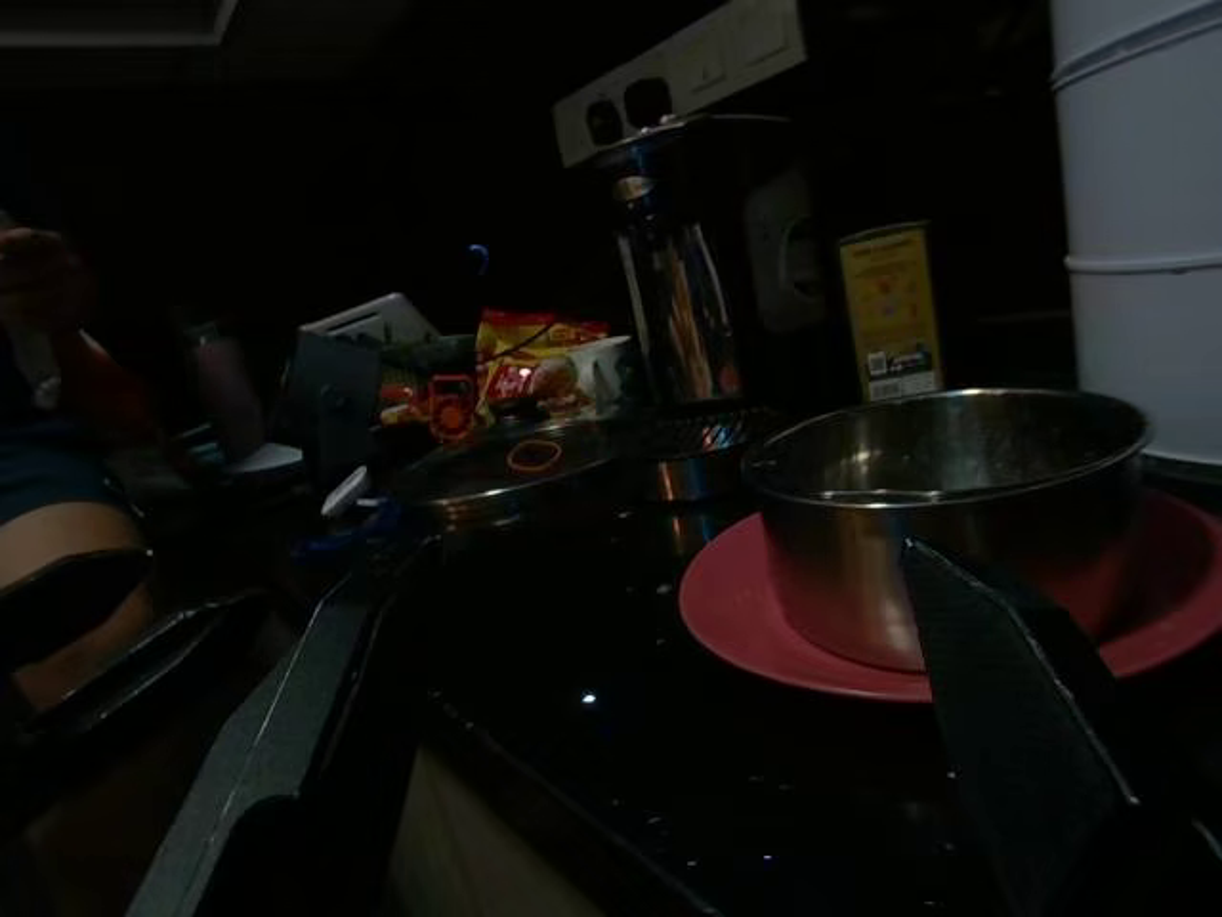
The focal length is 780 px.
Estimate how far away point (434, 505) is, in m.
0.633
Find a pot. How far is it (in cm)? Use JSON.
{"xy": [1066, 488], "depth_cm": 23.7}
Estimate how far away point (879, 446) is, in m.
0.365
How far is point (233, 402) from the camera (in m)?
1.077
